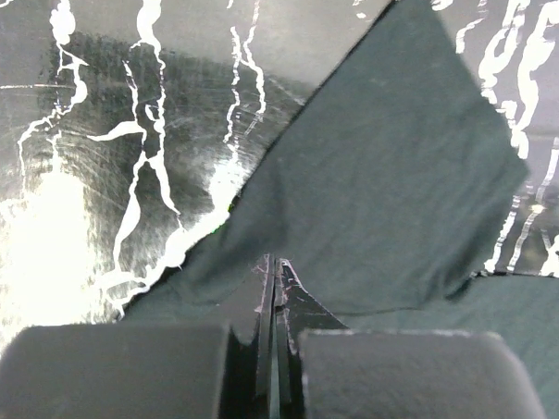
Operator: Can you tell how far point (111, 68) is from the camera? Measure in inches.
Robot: Estimated at 6.2 inches.
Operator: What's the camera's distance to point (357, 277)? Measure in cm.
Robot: About 24.3 centimetres.
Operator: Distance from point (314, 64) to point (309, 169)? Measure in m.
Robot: Roughly 0.057 metres in a straight line.
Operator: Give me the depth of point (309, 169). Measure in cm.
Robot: It's 20.7 centimetres away.
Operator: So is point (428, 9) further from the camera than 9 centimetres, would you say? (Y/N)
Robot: Y
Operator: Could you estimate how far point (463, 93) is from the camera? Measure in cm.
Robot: Its depth is about 23.9 centimetres.
